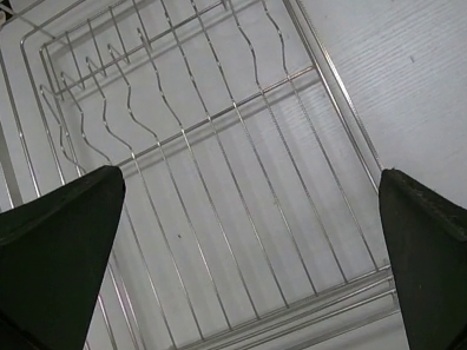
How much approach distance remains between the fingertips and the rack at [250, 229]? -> Around 131 mm.
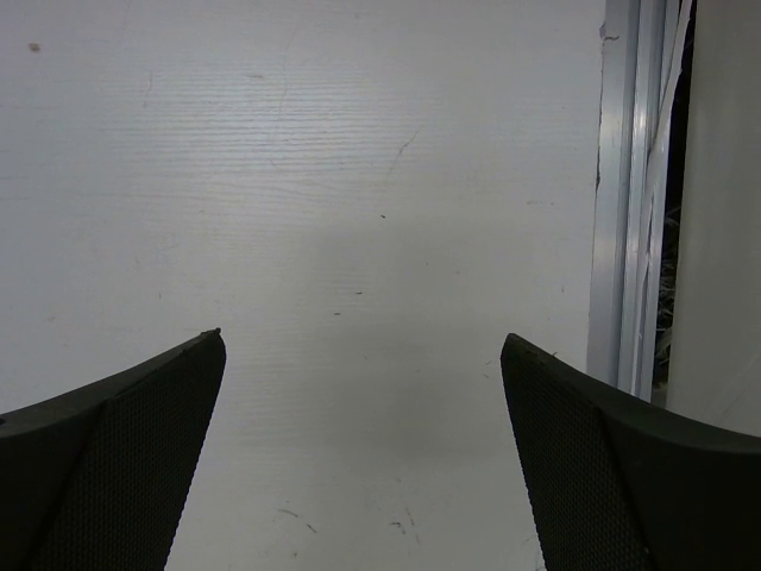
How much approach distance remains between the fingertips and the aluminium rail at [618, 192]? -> Around 203 mm.
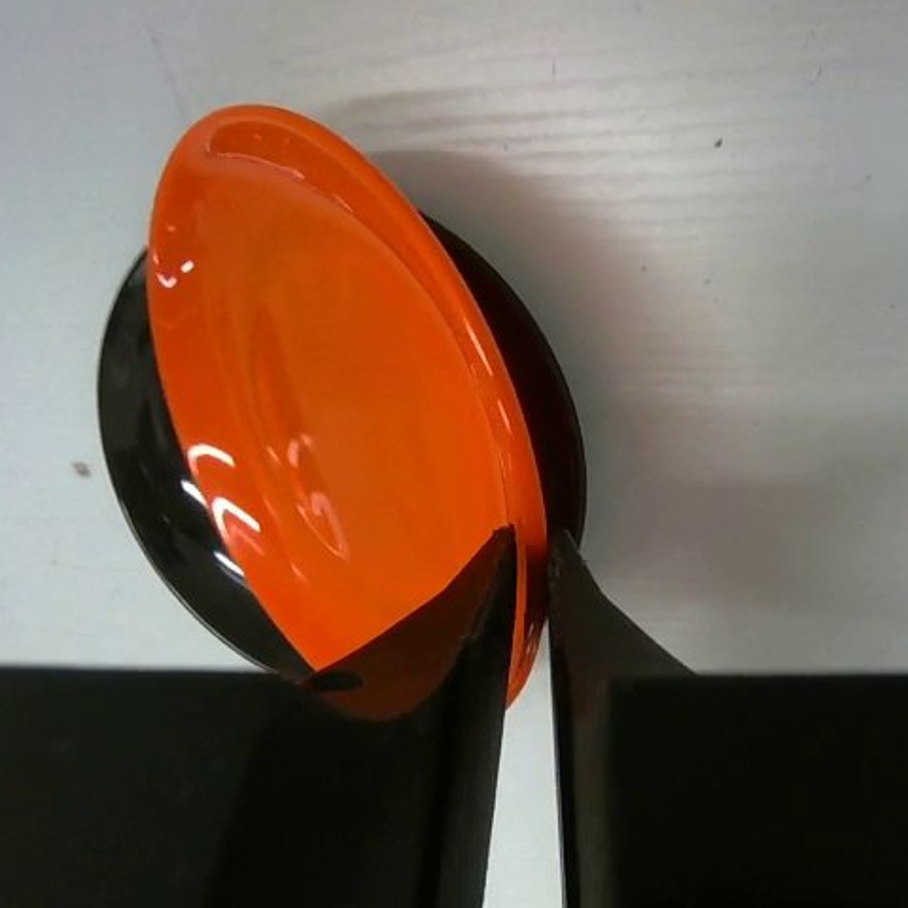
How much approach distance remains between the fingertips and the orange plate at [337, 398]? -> Around 55 mm.
